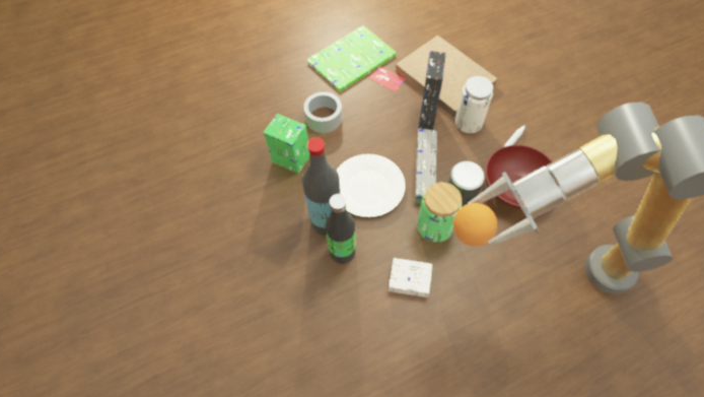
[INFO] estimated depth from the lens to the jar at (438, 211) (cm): 101.9
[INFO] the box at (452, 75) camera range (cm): 134.8
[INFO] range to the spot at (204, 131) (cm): 130.3
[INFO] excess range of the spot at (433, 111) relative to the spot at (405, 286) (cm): 16.3
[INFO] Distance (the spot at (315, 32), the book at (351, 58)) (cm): 15.6
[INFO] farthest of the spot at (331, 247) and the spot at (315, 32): spot at (315, 32)
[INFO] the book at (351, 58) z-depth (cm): 140.6
